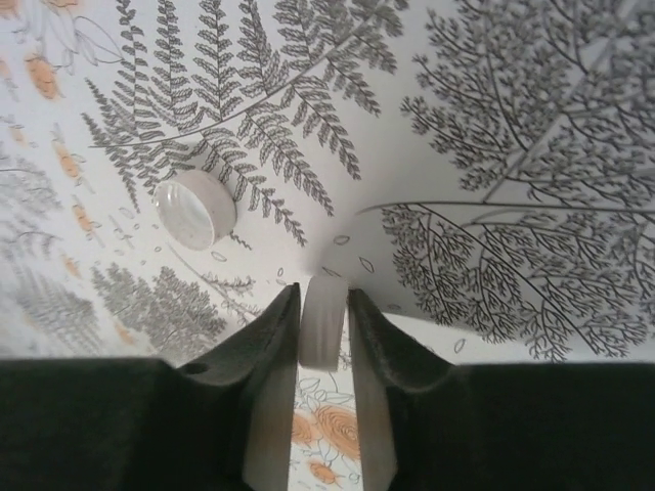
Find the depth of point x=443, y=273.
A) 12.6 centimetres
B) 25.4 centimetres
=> A) 12.6 centimetres
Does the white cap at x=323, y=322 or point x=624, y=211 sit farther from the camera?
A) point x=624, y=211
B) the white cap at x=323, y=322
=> B) the white cap at x=323, y=322
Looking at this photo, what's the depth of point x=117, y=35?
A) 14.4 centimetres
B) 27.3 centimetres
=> A) 14.4 centimetres
